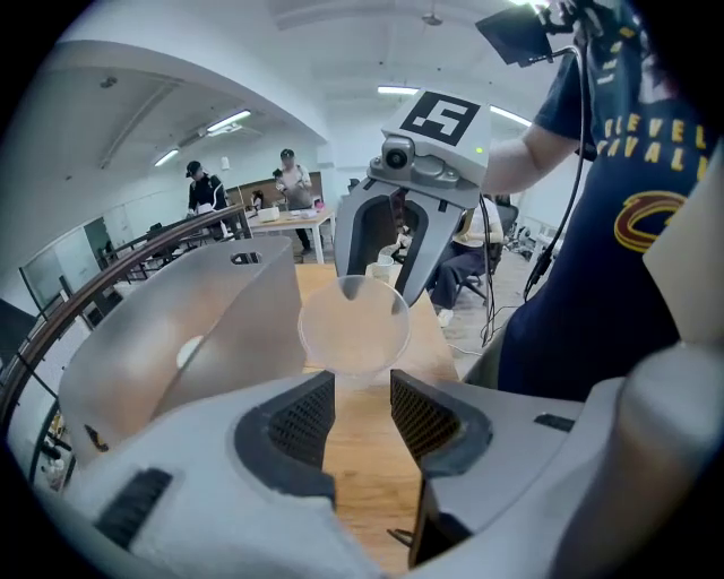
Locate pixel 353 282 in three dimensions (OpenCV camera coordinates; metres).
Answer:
(-0.005, -0.005, 0.126)

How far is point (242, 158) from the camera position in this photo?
368.8cm

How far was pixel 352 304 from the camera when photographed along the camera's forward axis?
0.13m

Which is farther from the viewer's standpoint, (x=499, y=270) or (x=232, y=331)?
(x=499, y=270)

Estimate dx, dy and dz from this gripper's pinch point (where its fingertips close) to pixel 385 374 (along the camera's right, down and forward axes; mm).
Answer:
(42, 120, 208)

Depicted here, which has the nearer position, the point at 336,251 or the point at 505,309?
the point at 336,251

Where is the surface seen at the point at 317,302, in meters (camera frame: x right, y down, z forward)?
(-0.030, 0.010, 0.115)

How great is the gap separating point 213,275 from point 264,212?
5.569ft

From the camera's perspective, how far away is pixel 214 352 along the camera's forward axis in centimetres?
10.5

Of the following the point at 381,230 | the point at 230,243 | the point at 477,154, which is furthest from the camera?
the point at 230,243

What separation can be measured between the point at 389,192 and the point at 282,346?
241 mm

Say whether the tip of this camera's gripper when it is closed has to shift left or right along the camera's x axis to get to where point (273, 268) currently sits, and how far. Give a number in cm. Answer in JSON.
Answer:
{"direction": "left", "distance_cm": 12.1}

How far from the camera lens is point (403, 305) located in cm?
11.4

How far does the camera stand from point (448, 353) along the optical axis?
13.73 inches

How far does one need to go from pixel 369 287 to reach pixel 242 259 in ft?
6.32

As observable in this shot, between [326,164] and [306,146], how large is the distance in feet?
2.53

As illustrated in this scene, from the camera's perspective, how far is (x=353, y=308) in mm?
132

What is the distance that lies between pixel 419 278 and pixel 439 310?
1516 millimetres

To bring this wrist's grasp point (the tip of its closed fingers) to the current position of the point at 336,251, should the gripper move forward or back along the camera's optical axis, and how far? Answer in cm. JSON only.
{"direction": "forward", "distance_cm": 3.2}

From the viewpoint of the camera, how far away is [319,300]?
11.7cm

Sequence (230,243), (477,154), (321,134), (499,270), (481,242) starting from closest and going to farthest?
(477,154) → (230,243) → (481,242) → (499,270) → (321,134)

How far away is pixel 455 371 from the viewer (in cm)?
31.1

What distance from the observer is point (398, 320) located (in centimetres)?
11.9

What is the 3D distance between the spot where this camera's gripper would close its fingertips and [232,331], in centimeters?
12.5

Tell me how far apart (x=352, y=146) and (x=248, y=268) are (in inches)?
192.13

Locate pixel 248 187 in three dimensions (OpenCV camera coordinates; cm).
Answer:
(-344.4, -314.1, 424.7)

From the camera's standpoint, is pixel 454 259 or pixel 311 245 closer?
pixel 454 259
